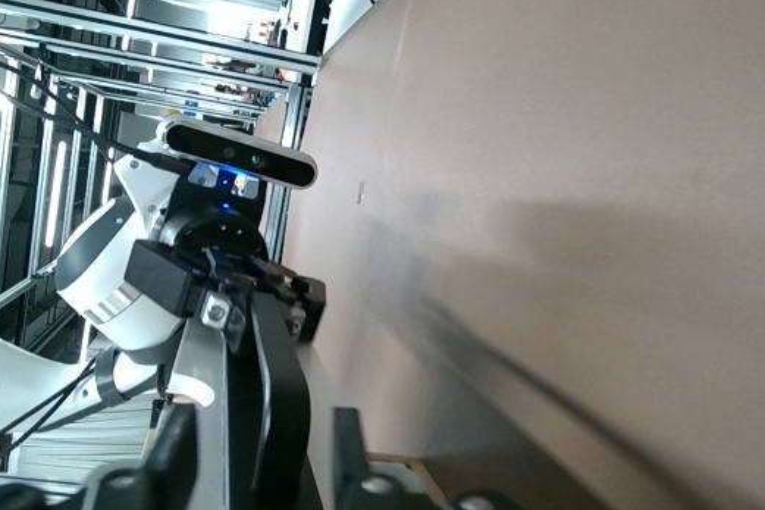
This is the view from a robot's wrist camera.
Input: how far do I still have to push forward to be even with the bar at 270,390
Use centimetres. Reply in plain English.
Output: Along the tool axis, the bar at 270,390 sits beyond the tool tip by 0.7 centimeters.
Input: in gripper frame, up/down to the bar at 270,390 (centimetres)? Reply in plain English.
Output: Looking through the wrist camera, the vertical separation between the gripper's forward line and the bar at 270,390 is 1.2 centimeters up.
